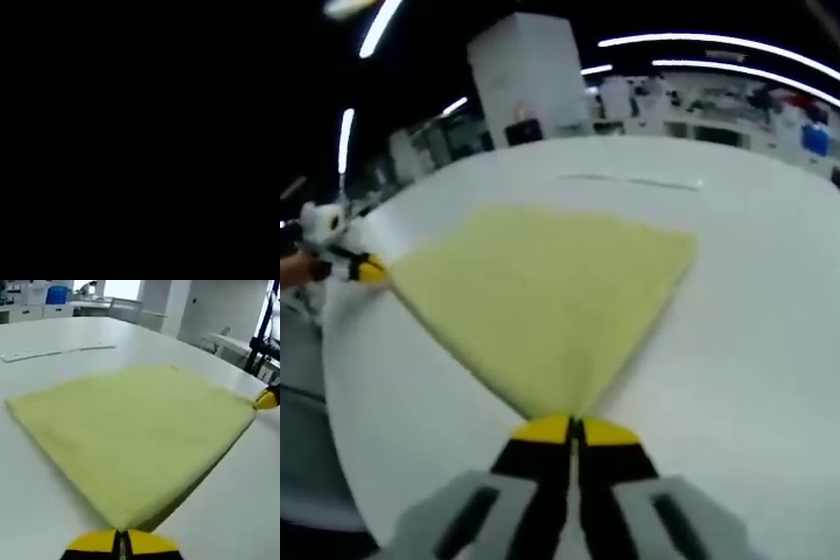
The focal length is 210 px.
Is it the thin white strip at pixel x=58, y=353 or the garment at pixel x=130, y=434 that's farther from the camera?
thin white strip

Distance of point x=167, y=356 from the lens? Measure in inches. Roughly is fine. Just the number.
22

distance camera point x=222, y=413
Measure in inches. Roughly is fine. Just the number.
13

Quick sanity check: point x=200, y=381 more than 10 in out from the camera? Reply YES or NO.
YES

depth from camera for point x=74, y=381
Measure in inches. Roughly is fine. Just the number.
12

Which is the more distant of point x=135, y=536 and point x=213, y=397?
point x=213, y=397

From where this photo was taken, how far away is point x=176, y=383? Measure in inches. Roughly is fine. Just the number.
15

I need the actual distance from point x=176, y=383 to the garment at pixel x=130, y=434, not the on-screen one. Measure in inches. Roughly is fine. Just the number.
8

